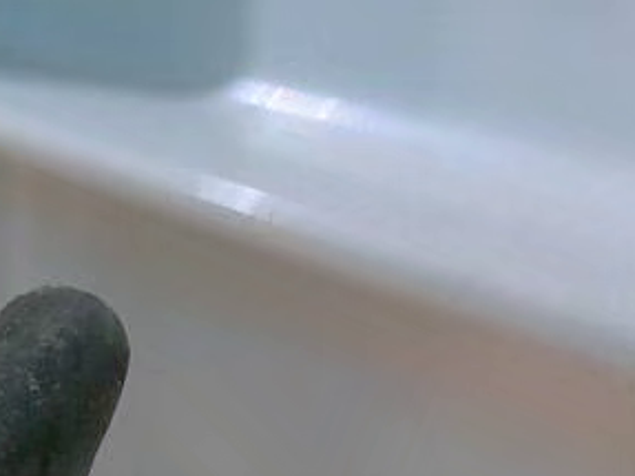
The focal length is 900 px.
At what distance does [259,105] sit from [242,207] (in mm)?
67

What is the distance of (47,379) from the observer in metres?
0.080

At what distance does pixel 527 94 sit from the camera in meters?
0.204

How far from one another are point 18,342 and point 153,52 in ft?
0.621

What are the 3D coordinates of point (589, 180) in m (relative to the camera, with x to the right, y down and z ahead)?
(0.058, -0.012, 0.194)

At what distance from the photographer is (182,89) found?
0.253 metres

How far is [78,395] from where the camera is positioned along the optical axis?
0.084 metres

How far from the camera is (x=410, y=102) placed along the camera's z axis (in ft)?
0.727

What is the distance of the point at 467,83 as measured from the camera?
21.2cm

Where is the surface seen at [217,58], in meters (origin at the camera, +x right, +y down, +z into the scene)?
(-0.028, -0.049, 0.251)

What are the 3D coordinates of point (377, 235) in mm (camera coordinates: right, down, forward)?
(11, 0, 167)

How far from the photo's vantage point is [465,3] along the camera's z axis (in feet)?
0.689

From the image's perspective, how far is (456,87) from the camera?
8.42 inches

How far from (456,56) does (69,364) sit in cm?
15.1

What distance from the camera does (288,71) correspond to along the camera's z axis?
0.241m
